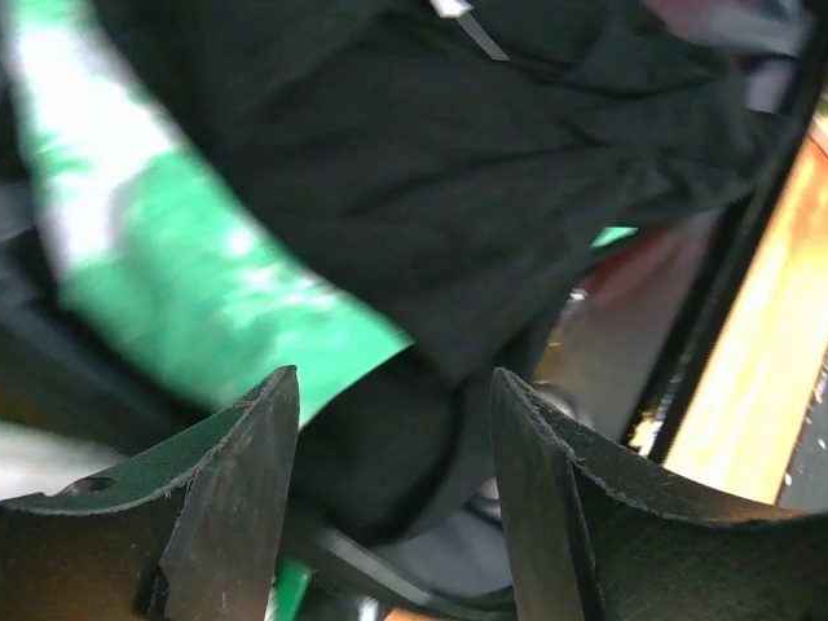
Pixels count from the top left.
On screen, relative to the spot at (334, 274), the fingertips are lower.
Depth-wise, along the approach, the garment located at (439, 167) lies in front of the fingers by 10.7 cm.
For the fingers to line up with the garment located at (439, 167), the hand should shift 1.7 cm right.
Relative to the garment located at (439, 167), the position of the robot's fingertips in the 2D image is lower.
